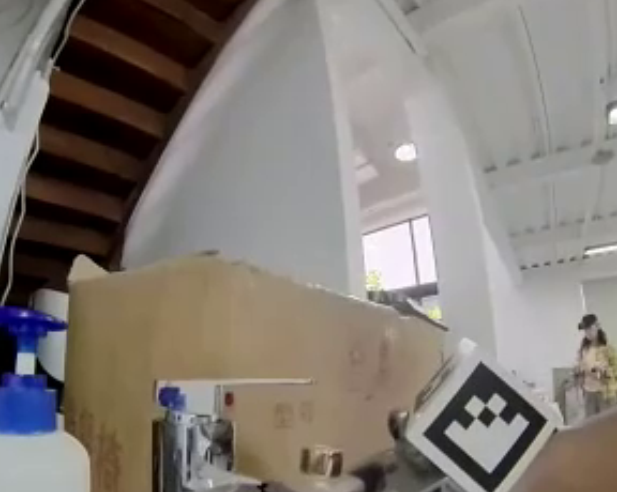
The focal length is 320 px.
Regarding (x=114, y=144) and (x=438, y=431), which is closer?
(x=438, y=431)

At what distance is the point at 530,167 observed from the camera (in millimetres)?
2948

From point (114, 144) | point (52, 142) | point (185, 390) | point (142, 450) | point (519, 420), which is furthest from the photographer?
point (114, 144)

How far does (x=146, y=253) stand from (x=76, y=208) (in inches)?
19.25

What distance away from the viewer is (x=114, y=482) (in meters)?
0.255

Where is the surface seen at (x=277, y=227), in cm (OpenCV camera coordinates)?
(-10.3, -6.3, 109.8)

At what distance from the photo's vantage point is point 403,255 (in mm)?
4728

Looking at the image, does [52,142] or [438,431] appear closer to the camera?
[438,431]

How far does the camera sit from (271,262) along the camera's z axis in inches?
41.92

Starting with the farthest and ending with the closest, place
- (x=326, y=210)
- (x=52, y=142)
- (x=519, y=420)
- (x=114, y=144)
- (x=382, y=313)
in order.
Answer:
(x=114, y=144)
(x=52, y=142)
(x=326, y=210)
(x=382, y=313)
(x=519, y=420)

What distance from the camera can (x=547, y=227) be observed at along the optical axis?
4.244 m

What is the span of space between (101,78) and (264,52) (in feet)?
2.613

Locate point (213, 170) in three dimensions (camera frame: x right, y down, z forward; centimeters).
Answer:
(-44.2, -37.2, 150.8)

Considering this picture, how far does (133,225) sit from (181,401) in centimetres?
226.5

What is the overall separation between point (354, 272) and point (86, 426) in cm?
72.7

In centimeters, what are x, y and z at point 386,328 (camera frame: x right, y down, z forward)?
(10.5, 10.5, 41.5)

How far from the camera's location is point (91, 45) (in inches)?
46.96

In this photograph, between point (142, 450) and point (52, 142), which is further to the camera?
point (52, 142)

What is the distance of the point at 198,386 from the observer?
17.0cm

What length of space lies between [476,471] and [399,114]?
2.911m

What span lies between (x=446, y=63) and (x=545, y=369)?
5.309 m

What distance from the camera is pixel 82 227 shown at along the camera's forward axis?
1.747 meters

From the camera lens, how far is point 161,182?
1.925 metres
